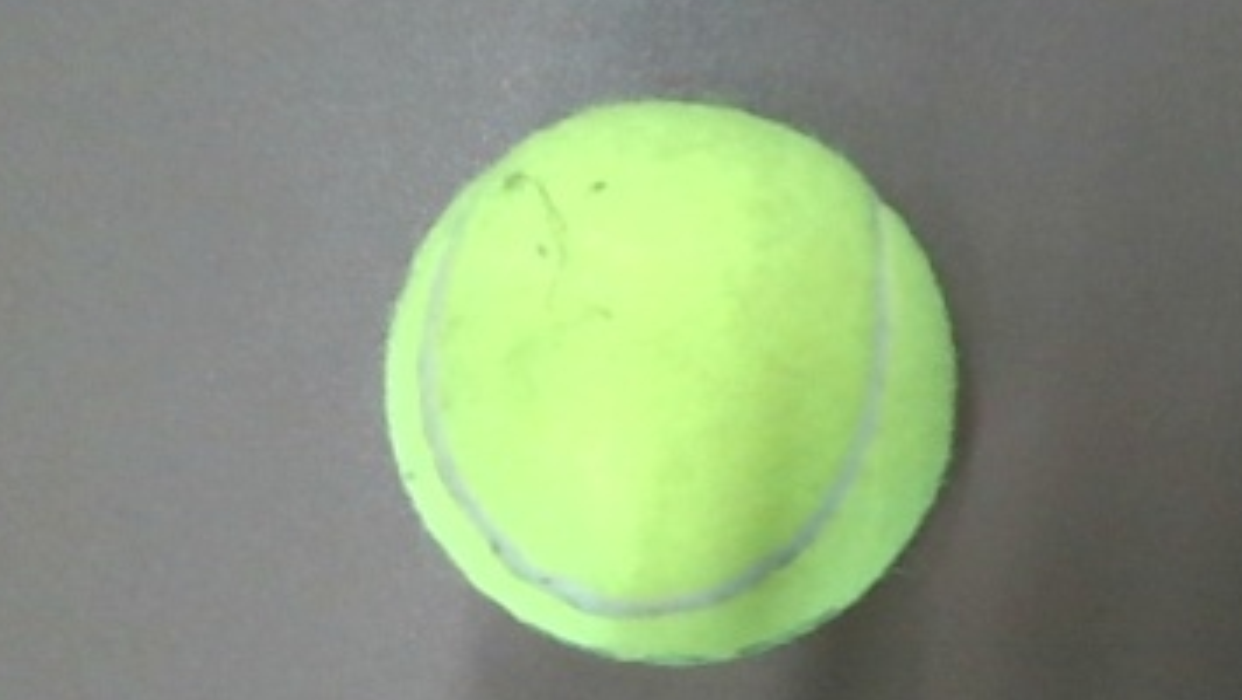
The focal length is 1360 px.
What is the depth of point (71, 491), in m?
0.203
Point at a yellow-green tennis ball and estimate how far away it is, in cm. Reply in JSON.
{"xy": [673, 369], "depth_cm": 14.8}
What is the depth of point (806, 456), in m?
0.152
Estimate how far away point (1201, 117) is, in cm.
18.3
